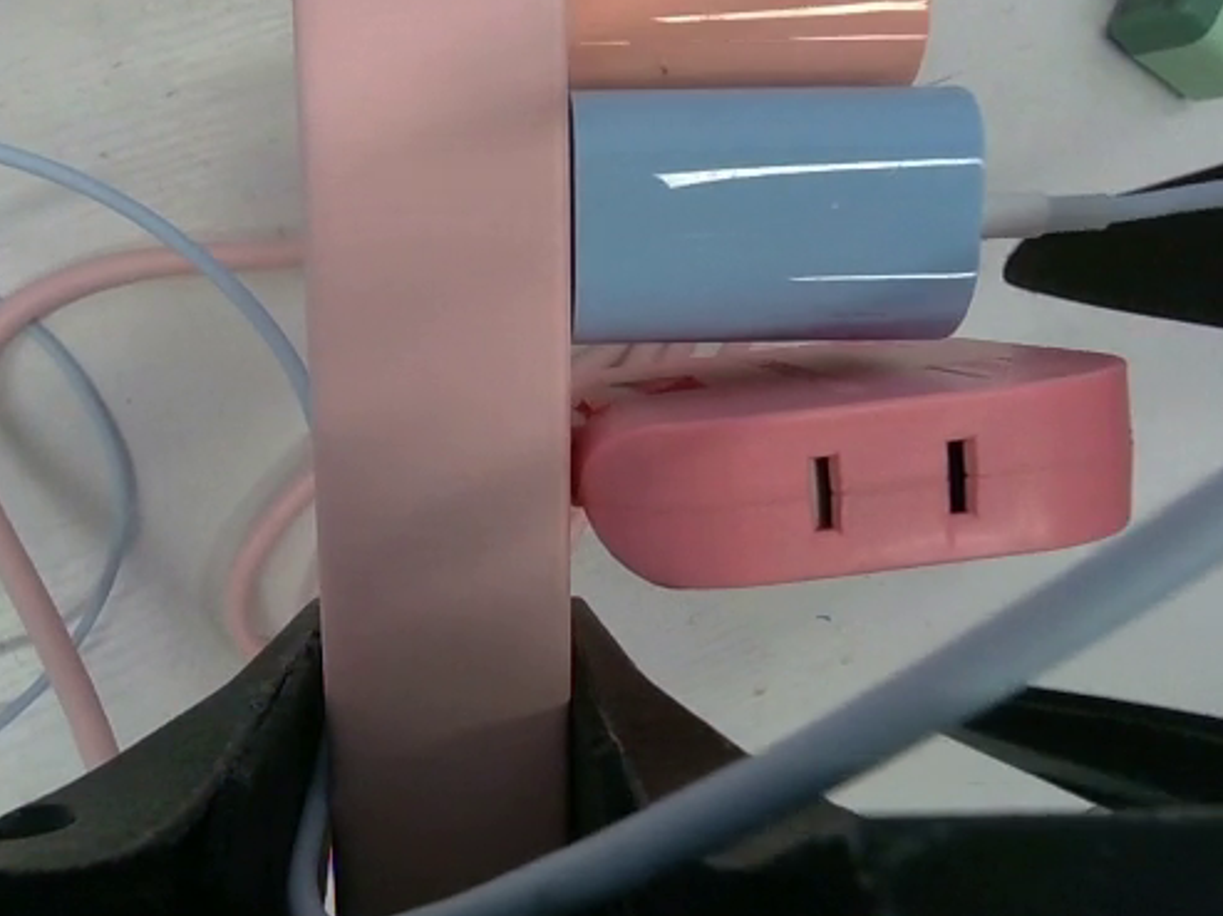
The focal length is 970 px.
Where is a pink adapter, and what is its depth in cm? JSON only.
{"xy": [797, 462], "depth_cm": 8.9}
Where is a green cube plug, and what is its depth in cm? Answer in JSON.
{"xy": [1199, 13], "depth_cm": 28.1}
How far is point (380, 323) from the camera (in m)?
0.096
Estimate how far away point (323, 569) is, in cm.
10.1
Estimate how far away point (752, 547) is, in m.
0.090
